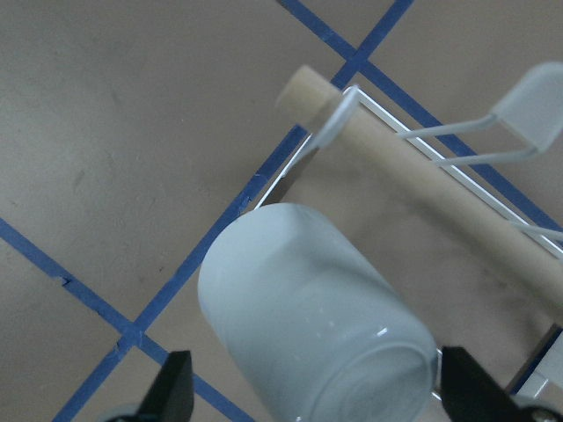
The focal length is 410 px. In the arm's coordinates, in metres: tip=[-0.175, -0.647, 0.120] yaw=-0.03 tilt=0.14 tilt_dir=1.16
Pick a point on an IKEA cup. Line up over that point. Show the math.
IKEA cup: pixel (309, 325)
Spot straight below the gripper: (314, 361)
Offset right in the image: about -0.005 m
Offset up in the image: about 0.021 m
Image right, in the arm's axes = (cos(yaw), sin(yaw)) = (cos(-0.03), sin(-0.03)) = (1.000, -0.030)
Image up, in the arm's axes = (-sin(yaw), cos(yaw)) = (0.030, 1.000)
Move = offset right * image right + offset up * image up = -0.005 * (1.000, -0.030) + 0.021 * (0.030, 1.000) = (-0.004, 0.021) m
Target = tip + move = (-0.175, -0.647) + (-0.004, 0.021) = (-0.179, -0.626) m
Distance to move = sqrt((-0.004)^2 + 0.021^2) = 0.021 m
Already lined up (within 0.02 m)? 0.021 >= 0.02, so no
